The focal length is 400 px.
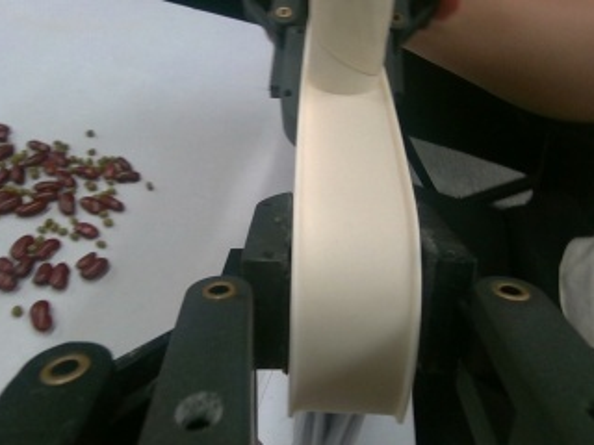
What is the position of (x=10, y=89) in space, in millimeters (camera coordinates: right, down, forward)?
(-219, -101, 306)

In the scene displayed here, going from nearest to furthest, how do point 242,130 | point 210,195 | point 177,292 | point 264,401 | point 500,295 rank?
point 500,295 → point 264,401 → point 177,292 → point 210,195 → point 242,130

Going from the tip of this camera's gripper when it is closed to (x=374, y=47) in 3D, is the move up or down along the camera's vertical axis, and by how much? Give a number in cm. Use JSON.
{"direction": "up", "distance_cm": 4.5}

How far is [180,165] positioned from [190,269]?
0.093 meters

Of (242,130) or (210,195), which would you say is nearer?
(210,195)

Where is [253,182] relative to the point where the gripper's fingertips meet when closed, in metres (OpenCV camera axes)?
(-0.041, -0.030, 0.176)

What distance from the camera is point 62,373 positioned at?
58mm

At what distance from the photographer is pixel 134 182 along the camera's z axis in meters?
0.264

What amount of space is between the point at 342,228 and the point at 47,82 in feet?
1.116

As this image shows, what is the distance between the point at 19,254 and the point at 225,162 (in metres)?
0.142

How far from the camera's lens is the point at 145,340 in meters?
0.191

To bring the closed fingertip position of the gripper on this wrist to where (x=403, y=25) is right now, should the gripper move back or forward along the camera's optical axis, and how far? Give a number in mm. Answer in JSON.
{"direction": "forward", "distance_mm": 46}

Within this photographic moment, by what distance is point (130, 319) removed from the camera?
19.7 cm

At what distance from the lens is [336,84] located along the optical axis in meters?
0.103

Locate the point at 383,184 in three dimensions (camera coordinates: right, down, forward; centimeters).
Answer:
(1.8, -0.8, 8.5)

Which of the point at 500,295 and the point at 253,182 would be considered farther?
the point at 253,182

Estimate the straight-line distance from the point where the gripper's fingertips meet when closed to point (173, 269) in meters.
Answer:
0.138

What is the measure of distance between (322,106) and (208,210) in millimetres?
173

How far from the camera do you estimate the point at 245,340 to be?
62 mm

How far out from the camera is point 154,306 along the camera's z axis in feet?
0.671

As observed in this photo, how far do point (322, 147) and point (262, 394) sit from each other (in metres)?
0.135

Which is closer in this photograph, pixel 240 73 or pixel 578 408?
pixel 578 408

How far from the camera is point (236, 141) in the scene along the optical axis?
1.046 feet

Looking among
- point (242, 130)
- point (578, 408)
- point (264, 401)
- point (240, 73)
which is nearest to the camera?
point (578, 408)

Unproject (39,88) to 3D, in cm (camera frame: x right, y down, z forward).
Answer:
(-20.2, -10.6, 31.5)

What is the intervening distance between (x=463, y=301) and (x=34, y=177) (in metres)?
0.261

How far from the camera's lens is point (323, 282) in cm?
7.7
